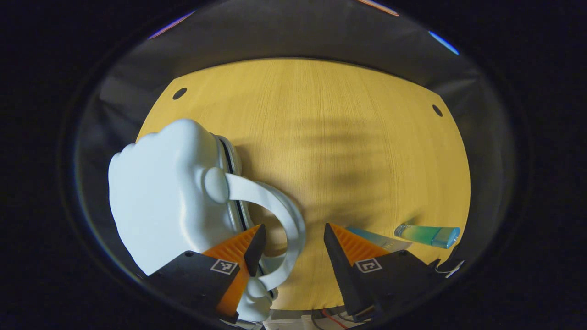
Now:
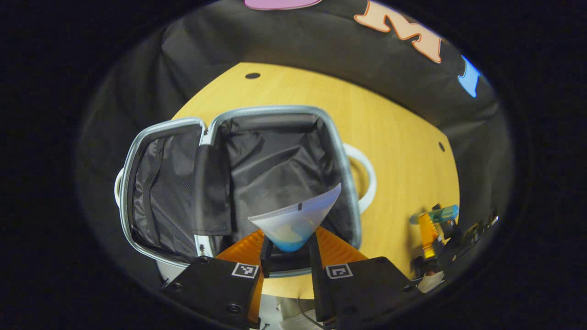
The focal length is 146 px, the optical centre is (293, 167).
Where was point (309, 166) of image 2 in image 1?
hidden
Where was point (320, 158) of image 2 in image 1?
hidden
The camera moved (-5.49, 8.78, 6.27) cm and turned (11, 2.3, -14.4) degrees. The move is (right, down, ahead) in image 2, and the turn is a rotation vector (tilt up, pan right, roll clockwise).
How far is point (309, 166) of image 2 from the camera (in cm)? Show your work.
In image 1: hidden, so can't triangulate
Depth ≈ 27.2 cm
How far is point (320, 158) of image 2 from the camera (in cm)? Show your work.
In image 1: hidden, so can't triangulate
Depth ≈ 27.3 cm
